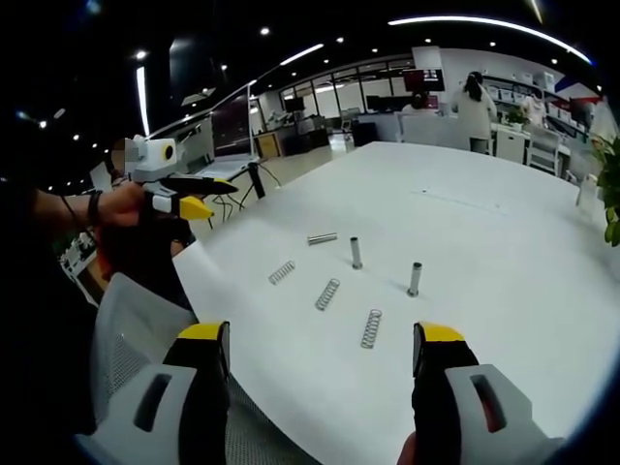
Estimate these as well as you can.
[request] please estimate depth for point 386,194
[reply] Approx. 53 cm
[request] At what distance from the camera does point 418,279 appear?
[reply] Approx. 25 cm
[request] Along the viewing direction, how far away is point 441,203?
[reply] Approx. 44 cm
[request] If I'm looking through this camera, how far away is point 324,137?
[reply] Approx. 488 cm
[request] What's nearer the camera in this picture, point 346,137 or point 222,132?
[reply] Point 222,132
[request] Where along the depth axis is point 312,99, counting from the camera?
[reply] Approx. 496 cm
